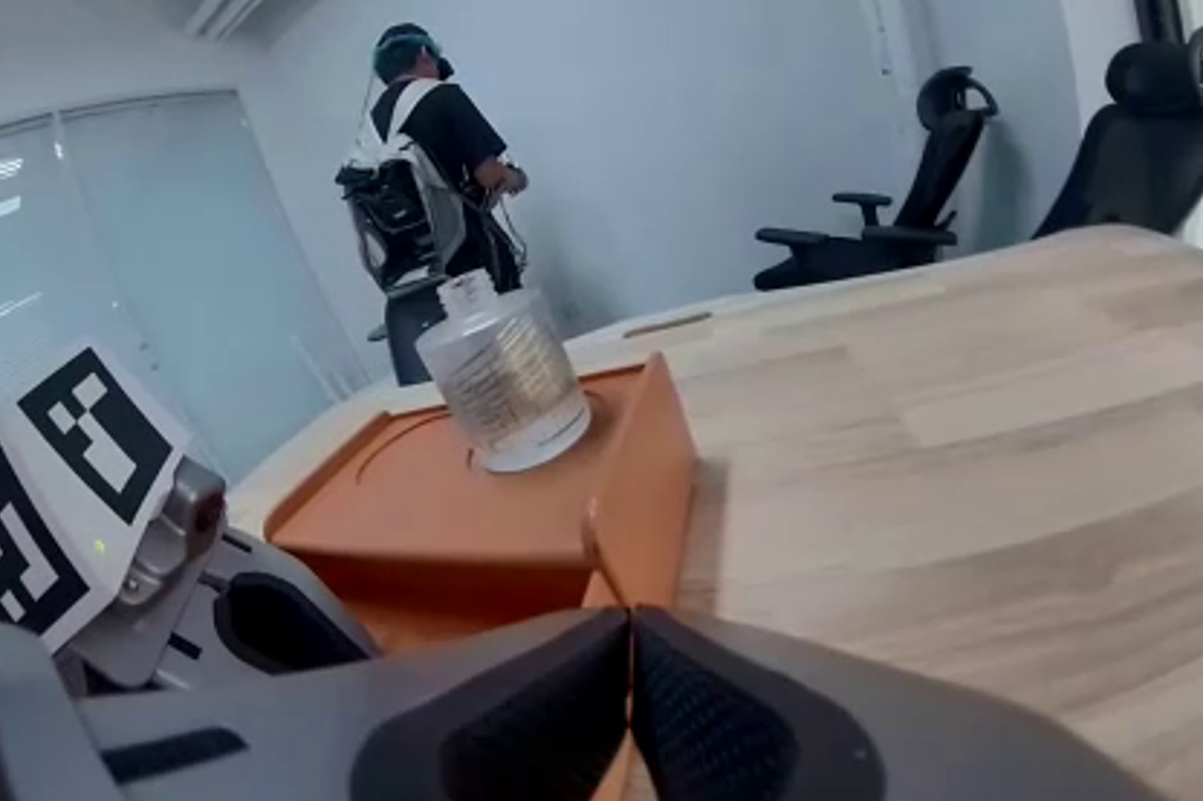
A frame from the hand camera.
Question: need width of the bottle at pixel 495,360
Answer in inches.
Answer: The bottle at pixel 495,360: about 2.4in.

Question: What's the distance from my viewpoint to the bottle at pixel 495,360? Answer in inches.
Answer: It's roughly 7.5in from the lens.

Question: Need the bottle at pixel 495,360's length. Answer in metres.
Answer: Approximately 0.099m.

